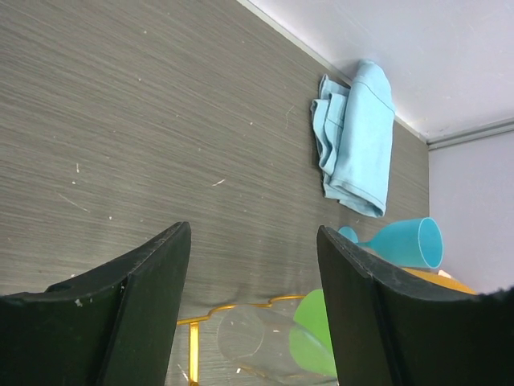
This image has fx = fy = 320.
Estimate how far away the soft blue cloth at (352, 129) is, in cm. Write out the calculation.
Physical size ≈ 26.2 cm
Edges: (352, 82), (352, 209)
Size in pixels = 209 − 82 = 127 px
Depth = focal length × physical size ÷ size in pixels = 320 × 26.2 ÷ 127 = 66.0 cm
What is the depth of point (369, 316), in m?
0.082
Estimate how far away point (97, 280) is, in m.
0.080
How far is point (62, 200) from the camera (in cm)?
34.1
